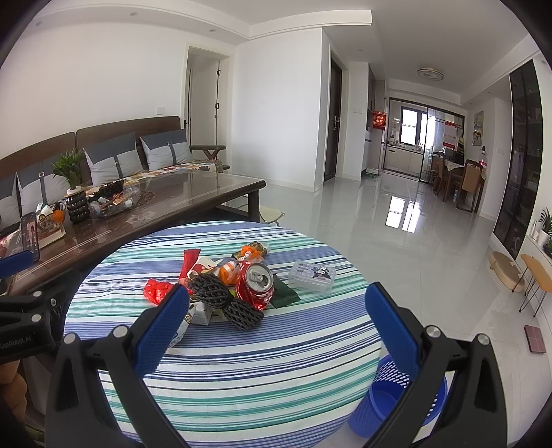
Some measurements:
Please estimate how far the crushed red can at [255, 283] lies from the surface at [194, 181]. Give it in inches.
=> 35.3
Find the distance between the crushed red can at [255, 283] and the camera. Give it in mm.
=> 348
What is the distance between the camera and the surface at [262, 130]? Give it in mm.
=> 2748
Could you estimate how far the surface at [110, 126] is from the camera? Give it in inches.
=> 57.5
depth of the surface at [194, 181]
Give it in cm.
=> 107.2
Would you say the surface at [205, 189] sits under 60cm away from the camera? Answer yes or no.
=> no
